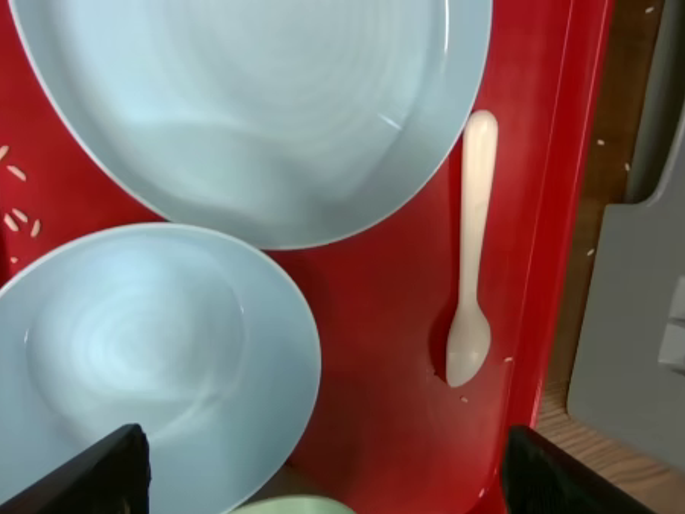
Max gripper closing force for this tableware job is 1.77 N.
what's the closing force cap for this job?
The closing force is capped at 1.77 N.
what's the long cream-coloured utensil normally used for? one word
Eating
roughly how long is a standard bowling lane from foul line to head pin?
It's 60 feet, or about 18.3 m.
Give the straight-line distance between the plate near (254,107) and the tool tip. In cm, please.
14.9cm.
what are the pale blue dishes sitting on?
The red tray
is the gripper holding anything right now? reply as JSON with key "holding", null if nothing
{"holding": null}
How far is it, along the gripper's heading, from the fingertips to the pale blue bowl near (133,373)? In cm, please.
9.5cm.
